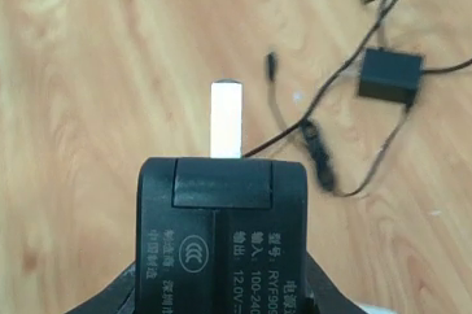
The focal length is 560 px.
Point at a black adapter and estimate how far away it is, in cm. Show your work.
Location: (390, 74)
Edges: (361, 70), (421, 82)
Apparent span = sqrt((421 - 361)^2 + (82 - 70)^2) = 61 px
True span: about 4.7 cm
Distance from the camera = focal length * true span / apparent span = 560 * 4.7 / 61 = 43.1 cm
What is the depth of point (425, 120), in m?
0.449
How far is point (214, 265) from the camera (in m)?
0.098
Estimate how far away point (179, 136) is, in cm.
46.2
